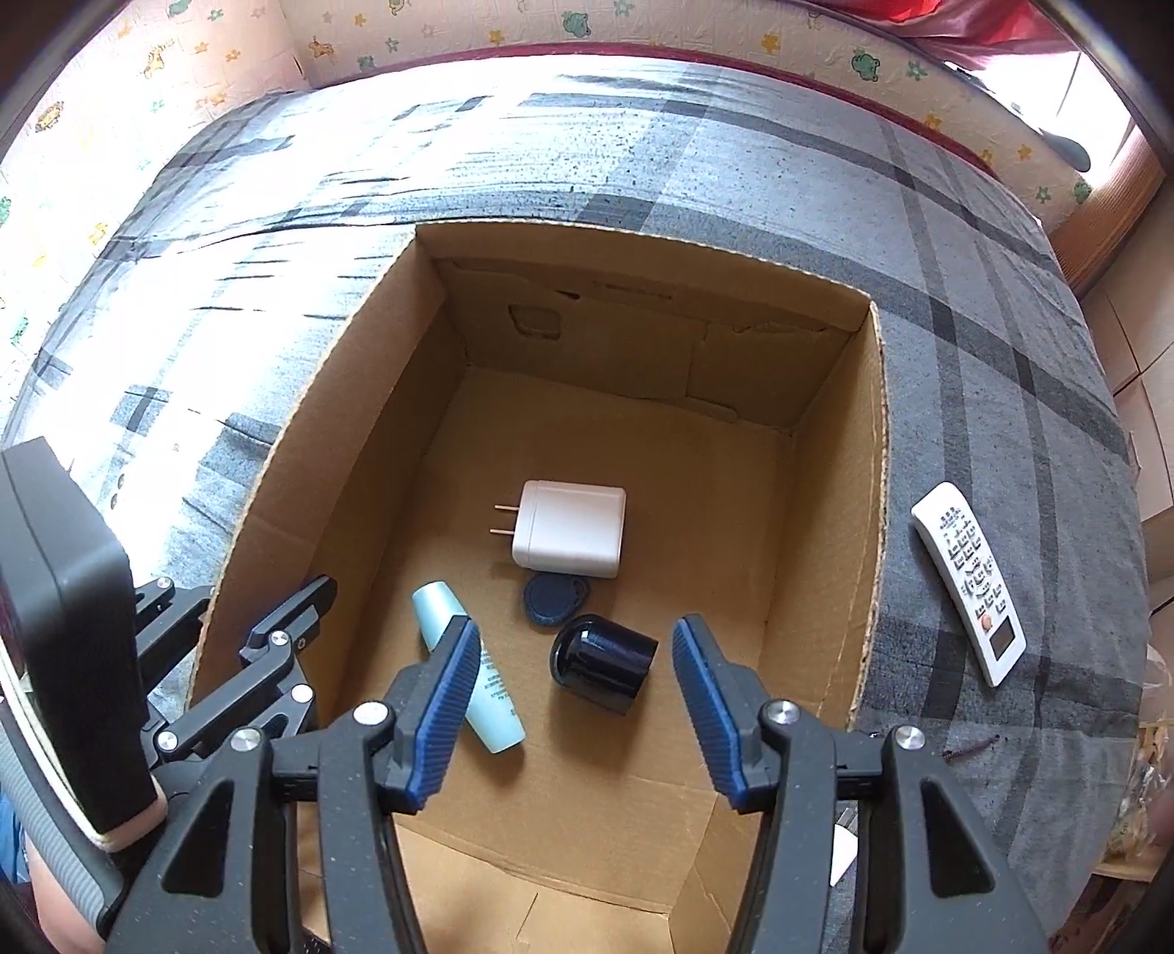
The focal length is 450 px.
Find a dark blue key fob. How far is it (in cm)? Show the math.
Position in the image: (555, 601)
Opposite edges: (521, 597), (583, 604)
Apparent span = sqrt((583 - 521)^2 + (604 - 597)^2) = 62 px
Actual span ≈ 3.1 cm
Distance = focal length * actual span / apparent span = 450 * 3.1 / 62 = 22.5 cm
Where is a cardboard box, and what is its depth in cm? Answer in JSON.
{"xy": [872, 470], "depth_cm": 12.9}
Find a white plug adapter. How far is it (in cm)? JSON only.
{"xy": [573, 529], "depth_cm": 20.9}
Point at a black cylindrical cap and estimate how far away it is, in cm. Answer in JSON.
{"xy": [602, 660], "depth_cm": 18.1}
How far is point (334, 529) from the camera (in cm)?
18.7
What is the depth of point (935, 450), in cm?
23.9
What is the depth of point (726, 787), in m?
0.067
